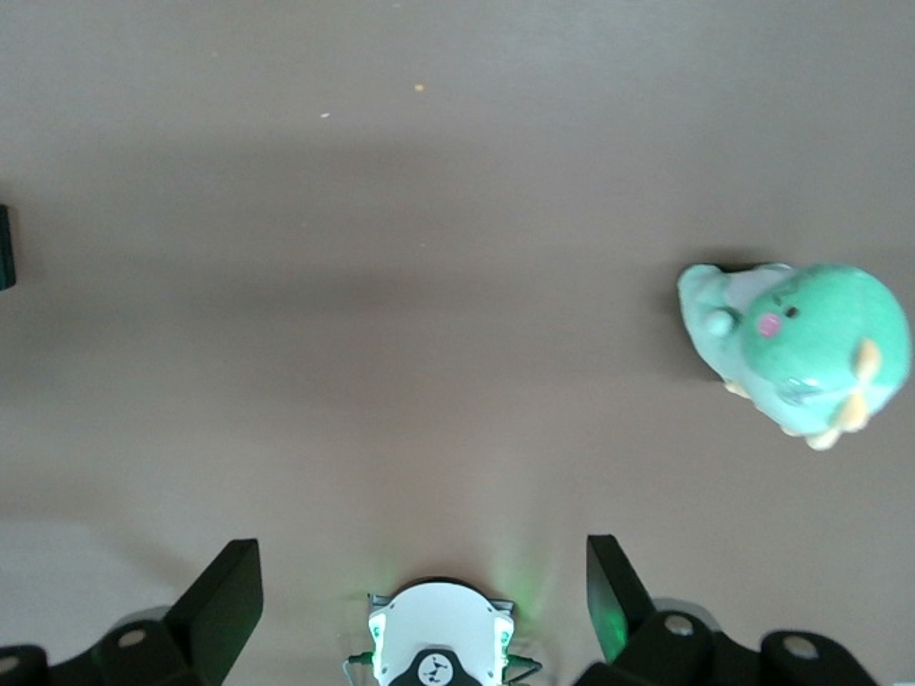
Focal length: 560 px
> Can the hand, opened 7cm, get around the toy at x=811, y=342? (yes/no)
No.
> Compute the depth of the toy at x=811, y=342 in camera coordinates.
36.5cm, roughly.
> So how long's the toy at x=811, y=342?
18.1cm, roughly.
